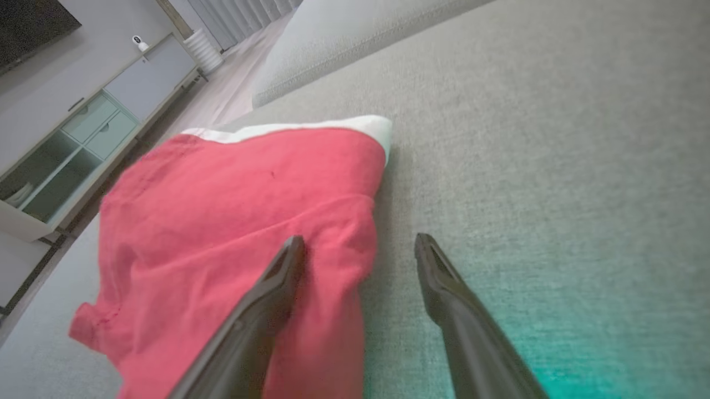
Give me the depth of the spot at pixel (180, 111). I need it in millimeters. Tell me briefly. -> The depth of the spot at pixel (180, 111) is 2445 mm.
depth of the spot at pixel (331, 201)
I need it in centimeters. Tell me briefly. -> The distance from the camera to the spot at pixel (331, 201) is 11.0 cm.
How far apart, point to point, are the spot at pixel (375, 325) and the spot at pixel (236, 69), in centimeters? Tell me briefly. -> Straight-line distance, the spot at pixel (375, 325) to the spot at pixel (236, 69): 296.4 cm.
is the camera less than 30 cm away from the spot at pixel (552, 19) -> Yes
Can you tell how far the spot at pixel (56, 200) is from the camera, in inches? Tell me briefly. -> In this image, the depth of the spot at pixel (56, 200) is roughly 61.5 in.
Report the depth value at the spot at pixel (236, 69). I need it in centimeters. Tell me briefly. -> The range from the camera to the spot at pixel (236, 69) is 245.9 cm.
